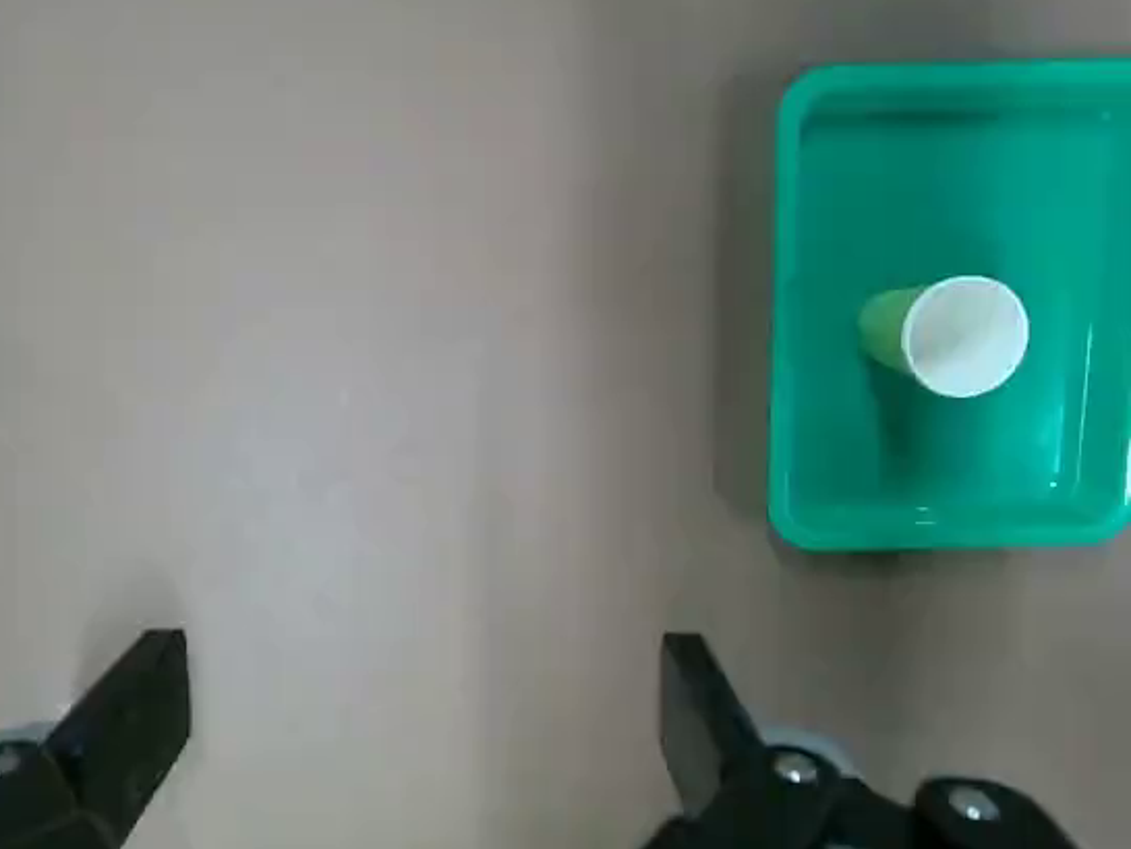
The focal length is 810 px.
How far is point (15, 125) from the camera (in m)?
0.568
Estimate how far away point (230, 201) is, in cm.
57.2
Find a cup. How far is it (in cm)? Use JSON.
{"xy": [953, 332], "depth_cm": 48.5}
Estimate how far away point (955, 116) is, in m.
0.555
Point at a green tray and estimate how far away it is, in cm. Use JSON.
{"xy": [920, 174], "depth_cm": 56.1}
